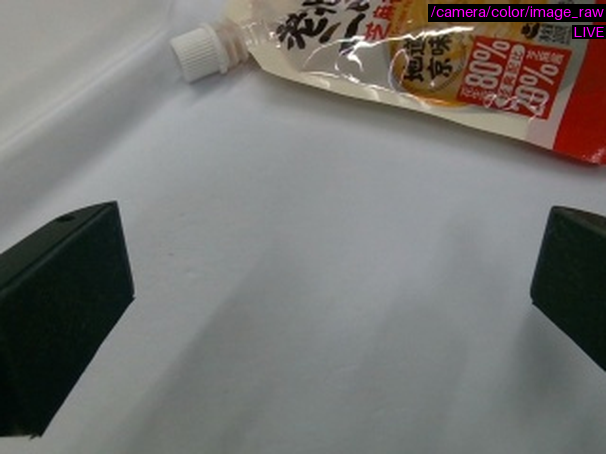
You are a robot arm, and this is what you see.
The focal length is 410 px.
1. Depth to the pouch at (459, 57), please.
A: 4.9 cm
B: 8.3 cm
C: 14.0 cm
C
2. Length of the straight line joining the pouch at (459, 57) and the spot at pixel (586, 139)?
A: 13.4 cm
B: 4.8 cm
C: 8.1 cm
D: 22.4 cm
B
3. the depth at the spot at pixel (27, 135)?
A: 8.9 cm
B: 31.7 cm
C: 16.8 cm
C
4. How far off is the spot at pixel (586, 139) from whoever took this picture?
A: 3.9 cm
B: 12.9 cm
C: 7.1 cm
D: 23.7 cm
B
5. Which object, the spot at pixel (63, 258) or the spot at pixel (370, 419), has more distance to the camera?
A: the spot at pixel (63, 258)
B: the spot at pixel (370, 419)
B
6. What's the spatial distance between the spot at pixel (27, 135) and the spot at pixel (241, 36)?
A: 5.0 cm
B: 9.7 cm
B
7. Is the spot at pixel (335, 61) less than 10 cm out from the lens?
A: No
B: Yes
A
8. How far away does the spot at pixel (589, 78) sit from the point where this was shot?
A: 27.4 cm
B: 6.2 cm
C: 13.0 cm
C
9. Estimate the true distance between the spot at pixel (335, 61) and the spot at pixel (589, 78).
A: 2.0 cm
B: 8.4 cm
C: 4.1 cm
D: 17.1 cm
B
